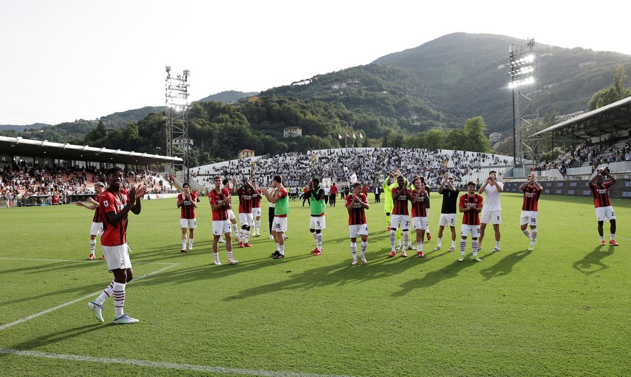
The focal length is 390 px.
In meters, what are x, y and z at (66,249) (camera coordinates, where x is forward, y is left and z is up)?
(12.05, 7.76, -1.89)

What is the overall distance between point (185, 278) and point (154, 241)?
628 centimetres

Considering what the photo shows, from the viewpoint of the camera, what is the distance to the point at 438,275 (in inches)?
307

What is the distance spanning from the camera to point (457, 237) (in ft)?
42.8

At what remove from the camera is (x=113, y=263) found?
5465 mm

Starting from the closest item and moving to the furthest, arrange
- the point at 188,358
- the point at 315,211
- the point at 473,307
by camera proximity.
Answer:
the point at 188,358 < the point at 473,307 < the point at 315,211

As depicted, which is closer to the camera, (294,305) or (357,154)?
(294,305)

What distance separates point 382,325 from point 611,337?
8.89 ft

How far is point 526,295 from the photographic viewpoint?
638 cm

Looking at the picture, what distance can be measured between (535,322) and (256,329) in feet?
12.2

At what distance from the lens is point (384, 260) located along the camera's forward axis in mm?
9469

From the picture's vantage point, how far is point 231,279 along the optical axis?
7.80 m

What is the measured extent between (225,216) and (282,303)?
3.69 m

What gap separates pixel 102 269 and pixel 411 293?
23.3ft

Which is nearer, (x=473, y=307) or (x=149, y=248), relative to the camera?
(x=473, y=307)

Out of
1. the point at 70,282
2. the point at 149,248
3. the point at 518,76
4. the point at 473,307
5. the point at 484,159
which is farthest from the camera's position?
the point at 484,159

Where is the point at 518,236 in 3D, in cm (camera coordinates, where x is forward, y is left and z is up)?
(1265, -663, -157)

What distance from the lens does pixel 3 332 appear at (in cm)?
519

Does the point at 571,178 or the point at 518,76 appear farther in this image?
the point at 518,76

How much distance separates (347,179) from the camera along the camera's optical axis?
67.8m

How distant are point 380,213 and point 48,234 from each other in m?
16.5

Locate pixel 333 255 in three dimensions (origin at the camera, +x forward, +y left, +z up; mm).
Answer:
(10211, -468, -1777)

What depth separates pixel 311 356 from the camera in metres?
4.27
